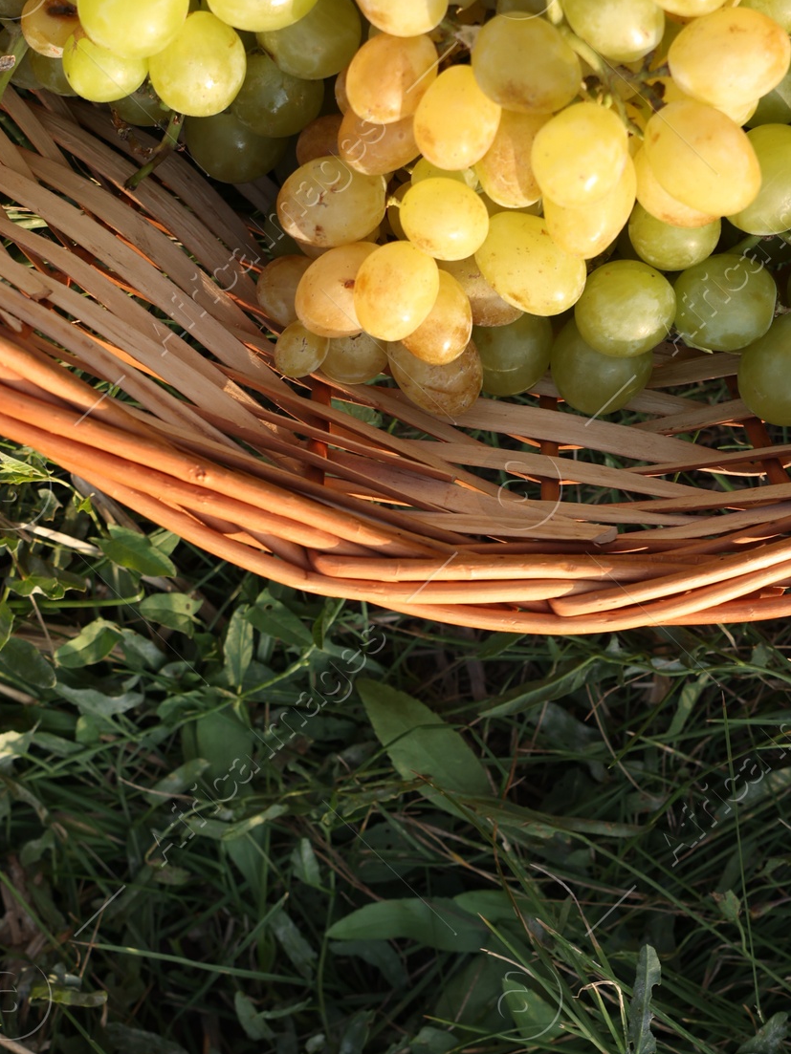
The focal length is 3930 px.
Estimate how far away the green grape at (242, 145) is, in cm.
72.4
